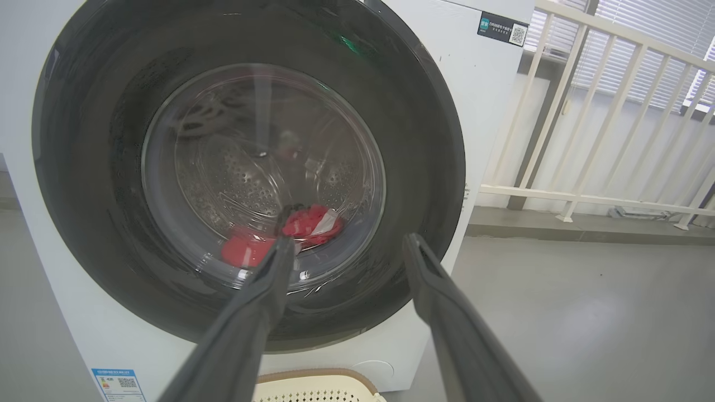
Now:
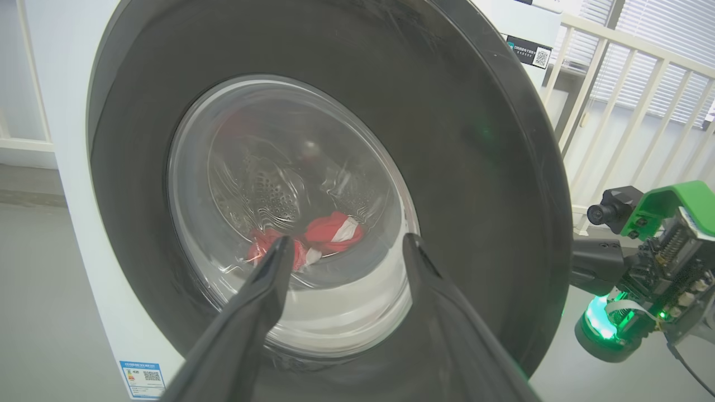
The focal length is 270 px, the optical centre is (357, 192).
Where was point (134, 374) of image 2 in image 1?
[109, 382]
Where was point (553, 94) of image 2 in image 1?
[535, 81]
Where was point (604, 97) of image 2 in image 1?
[585, 85]
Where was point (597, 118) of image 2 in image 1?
[578, 105]
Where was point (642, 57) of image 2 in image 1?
[621, 44]
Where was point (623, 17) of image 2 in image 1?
[602, 3]
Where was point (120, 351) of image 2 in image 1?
[91, 359]
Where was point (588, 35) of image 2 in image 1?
[568, 21]
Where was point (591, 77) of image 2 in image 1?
[572, 64]
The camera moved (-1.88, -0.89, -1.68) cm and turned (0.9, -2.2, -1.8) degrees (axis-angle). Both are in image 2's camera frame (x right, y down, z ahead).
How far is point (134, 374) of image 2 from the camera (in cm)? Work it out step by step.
Same point in image 1: (109, 382)
Lens distortion: too large to triangulate
Depth by eye: about 43.5 cm
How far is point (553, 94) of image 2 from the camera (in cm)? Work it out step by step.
Same point in image 1: (535, 81)
Lens distortion: small
Without the rotation = (535, 81) rotated by (-0.9, 2.2, 1.8) degrees = (553, 89)
Shift in y = 89 - 94 = -5 px, too small to triangulate
Depth by eye: about 119.1 cm
